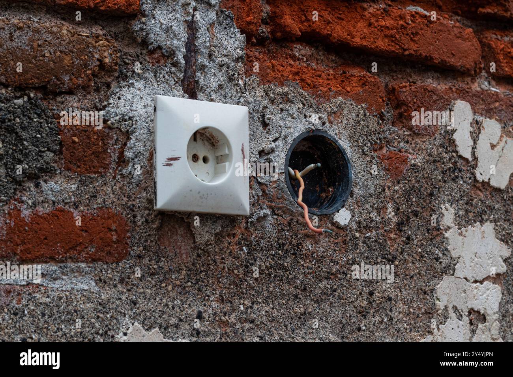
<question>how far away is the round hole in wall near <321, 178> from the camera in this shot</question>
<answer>0.711 meters or so.</answer>
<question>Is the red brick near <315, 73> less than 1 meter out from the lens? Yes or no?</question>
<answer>yes</answer>
